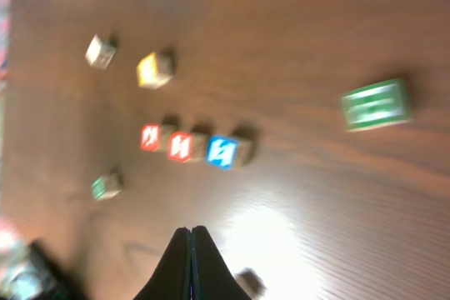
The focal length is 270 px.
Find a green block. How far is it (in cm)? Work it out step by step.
Location: (376, 103)
Edge pixels: (371, 85), (380, 126)
Apparent span = sqrt((380 - 371)^2 + (126 - 85)^2) = 42 px
Actual span: about 3.0 cm
Distance from the camera = focal length * actual span / apparent span = 270 * 3.0 / 42 = 19.3 cm
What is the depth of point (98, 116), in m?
0.483
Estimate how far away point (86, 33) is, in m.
0.508
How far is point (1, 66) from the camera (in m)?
1.033
